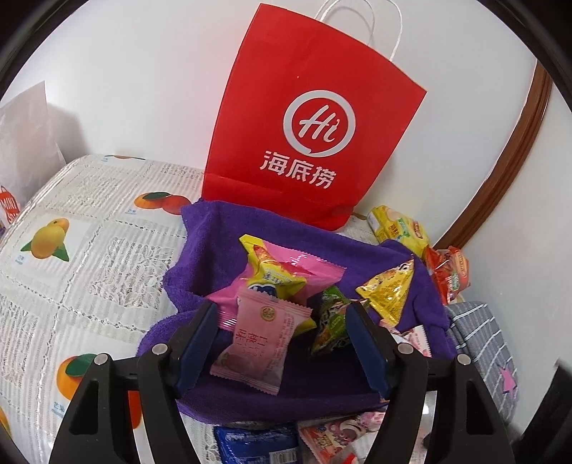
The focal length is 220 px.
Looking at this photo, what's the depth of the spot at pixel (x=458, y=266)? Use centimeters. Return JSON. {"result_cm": 36.2}
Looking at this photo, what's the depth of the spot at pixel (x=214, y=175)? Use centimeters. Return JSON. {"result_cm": 25.6}
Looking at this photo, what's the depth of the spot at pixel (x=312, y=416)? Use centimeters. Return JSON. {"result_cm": 12.1}
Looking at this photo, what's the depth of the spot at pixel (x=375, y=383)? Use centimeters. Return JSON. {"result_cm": 6.8}
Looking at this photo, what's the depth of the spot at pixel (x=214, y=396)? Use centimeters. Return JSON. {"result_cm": 10.4}
